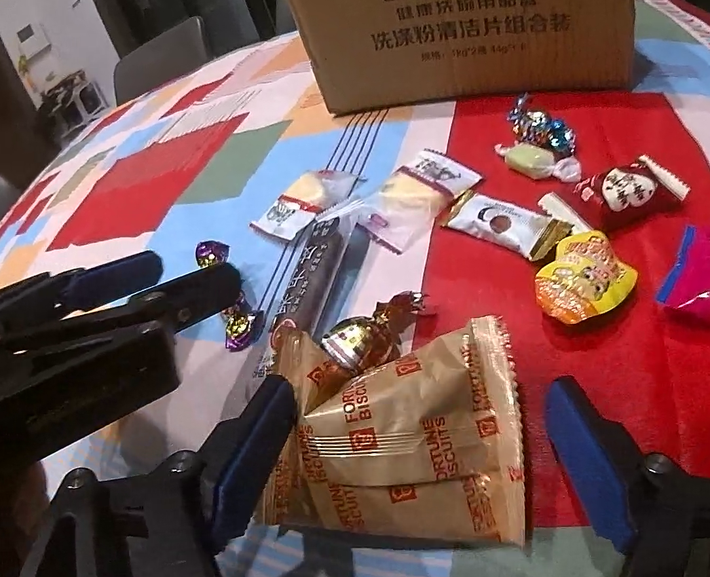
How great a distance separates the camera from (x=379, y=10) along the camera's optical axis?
220mm

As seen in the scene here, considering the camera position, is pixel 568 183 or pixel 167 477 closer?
pixel 167 477

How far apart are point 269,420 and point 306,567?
0.064 metres

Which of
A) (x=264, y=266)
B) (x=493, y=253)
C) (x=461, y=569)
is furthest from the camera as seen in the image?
(x=264, y=266)

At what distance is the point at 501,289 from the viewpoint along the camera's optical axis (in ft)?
0.506

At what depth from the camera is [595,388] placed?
0.380ft

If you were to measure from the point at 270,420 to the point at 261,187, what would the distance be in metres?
0.205

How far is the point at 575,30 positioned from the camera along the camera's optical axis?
191mm

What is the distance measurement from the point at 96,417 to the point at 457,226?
0.160m

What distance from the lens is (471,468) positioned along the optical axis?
0.097m

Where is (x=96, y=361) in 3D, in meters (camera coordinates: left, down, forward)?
(0.067, 0.019, 0.087)

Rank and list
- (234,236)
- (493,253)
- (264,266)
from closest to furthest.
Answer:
(493,253) → (264,266) → (234,236)

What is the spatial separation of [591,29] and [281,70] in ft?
1.265

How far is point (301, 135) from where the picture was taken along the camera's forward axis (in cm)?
30.1

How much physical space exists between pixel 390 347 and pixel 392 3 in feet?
0.704

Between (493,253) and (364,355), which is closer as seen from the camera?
(364,355)

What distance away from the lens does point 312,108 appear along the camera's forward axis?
333mm

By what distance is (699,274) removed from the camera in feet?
0.348

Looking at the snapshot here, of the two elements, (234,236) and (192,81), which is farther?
(192,81)

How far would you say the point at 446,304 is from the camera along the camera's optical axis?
15.9 centimetres

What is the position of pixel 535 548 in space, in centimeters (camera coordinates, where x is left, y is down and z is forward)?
(-4.9, 7.8, 9.3)

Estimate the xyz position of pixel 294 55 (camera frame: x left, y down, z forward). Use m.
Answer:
(0.096, -0.321, 0.496)

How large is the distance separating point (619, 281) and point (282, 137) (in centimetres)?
27.3
